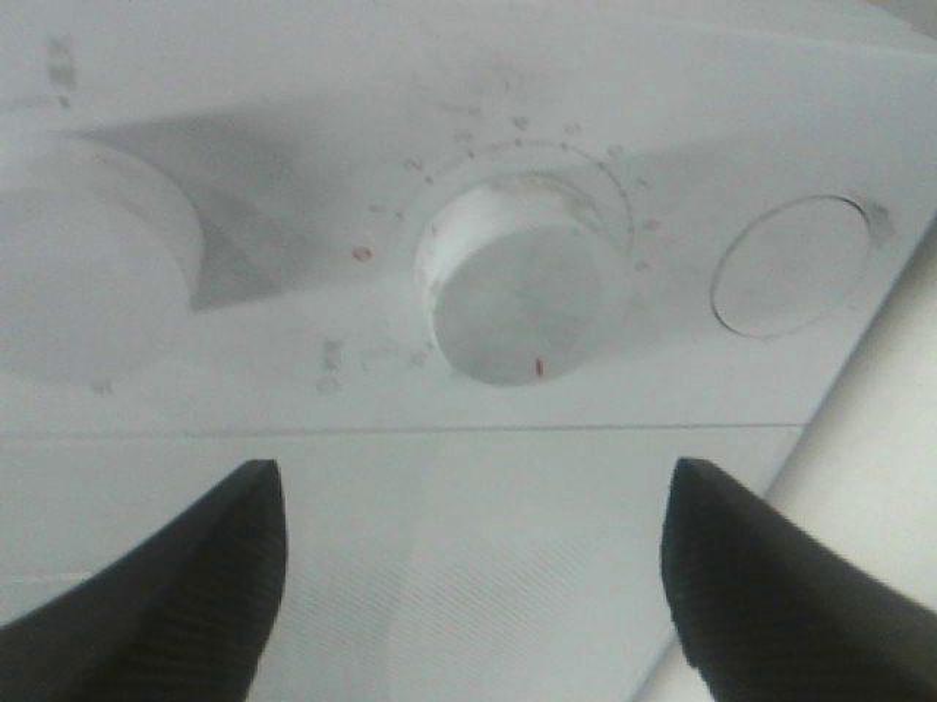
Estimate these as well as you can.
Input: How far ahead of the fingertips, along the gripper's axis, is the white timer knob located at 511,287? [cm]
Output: Estimated 1.7 cm.
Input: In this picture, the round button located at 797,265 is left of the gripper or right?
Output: right
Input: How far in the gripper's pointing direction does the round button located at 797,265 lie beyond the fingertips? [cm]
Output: Looks like 4.7 cm.
